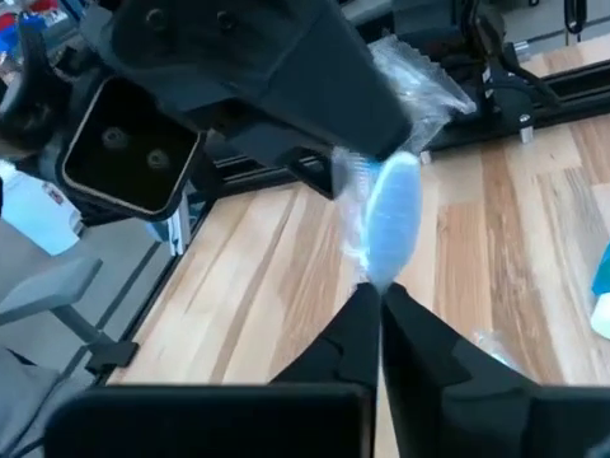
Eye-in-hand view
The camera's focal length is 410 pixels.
How far away from the viewer does the spot at (x=430, y=31) sit? Measure in cm. Looks like 36.2 cm.
is the spot at (x=428, y=52) more distant from the lens than the spot at (x=247, y=215) no
Report the depth value at the spot at (x=64, y=206). Measure in cm. About 276.0 cm from the camera.
